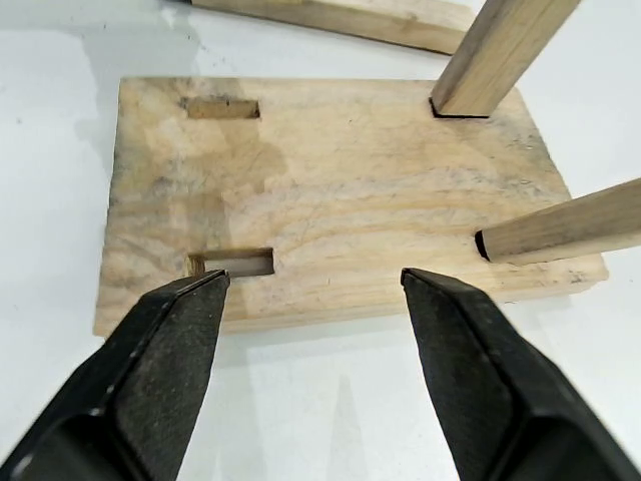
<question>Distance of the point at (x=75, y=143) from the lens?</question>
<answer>16.2 centimetres</answer>
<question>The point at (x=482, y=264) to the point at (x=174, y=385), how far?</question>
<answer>13.9 centimetres</answer>
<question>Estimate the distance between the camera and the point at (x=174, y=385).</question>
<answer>6.7 centimetres</answer>
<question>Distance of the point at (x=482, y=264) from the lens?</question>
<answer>14.6 centimetres</answer>
